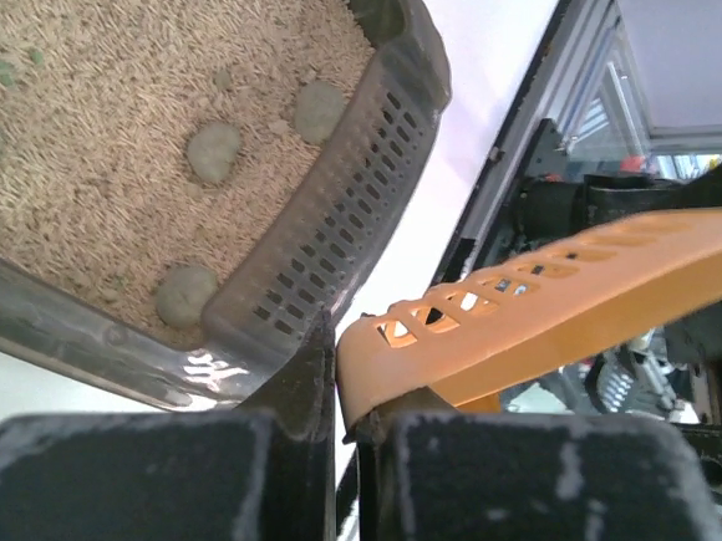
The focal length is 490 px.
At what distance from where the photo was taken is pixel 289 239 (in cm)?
24.4

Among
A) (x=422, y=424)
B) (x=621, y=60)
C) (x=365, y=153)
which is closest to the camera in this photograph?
(x=422, y=424)

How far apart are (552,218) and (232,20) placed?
33.6 centimetres

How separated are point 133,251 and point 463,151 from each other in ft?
0.990

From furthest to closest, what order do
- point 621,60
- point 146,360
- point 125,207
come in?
point 621,60
point 125,207
point 146,360

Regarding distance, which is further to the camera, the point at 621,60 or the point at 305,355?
the point at 621,60

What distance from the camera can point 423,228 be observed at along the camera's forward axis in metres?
0.416

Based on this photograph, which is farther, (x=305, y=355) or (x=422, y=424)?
(x=305, y=355)

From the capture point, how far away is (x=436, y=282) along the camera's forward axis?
445 millimetres

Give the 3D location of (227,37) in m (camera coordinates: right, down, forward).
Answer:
(-0.071, -0.124, 0.254)

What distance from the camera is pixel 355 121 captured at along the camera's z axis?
0.262 metres

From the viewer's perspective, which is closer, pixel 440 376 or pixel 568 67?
pixel 440 376

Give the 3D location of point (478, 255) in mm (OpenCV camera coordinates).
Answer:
(114, -15, 473)

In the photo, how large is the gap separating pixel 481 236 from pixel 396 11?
0.825 ft

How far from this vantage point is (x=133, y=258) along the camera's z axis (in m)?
0.246

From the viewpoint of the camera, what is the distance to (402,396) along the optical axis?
0.085 meters

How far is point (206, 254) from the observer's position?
274 mm

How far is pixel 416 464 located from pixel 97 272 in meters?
0.237

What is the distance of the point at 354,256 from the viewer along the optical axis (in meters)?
0.268

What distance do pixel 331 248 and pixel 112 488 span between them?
9.11 inches

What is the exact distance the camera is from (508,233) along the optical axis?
1.617ft

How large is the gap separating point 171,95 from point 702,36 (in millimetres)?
646

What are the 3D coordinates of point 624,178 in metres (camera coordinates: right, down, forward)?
(0.221, -0.077, 0.405)
